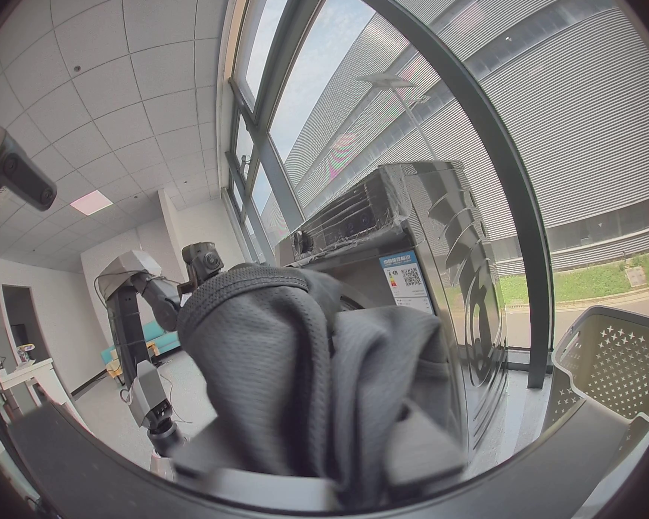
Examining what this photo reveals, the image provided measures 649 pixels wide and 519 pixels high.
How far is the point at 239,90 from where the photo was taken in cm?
154.7

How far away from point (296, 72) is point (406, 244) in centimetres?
154.8

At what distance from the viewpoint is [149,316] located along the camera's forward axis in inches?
136.94

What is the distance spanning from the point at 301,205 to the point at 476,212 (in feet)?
4.636

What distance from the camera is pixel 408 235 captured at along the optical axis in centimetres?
25.3

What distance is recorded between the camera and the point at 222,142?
2.665m

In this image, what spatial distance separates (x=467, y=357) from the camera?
0.285 m

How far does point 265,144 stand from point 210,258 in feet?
6.105

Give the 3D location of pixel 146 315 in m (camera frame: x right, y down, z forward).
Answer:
(-4.161, 1.367, 3.448)

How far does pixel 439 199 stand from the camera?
30.7cm

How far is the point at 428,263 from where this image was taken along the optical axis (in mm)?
256

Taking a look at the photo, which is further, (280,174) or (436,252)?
(280,174)

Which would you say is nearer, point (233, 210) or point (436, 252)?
point (436, 252)

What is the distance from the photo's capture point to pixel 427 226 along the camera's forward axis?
0.886 feet

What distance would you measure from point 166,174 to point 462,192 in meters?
4.122

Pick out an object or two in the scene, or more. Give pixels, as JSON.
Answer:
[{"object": "basket", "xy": [618, 366]}, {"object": "cloth", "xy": [273, 366]}]

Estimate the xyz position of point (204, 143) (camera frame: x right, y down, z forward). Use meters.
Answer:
(-1.954, -1.871, 2.525)
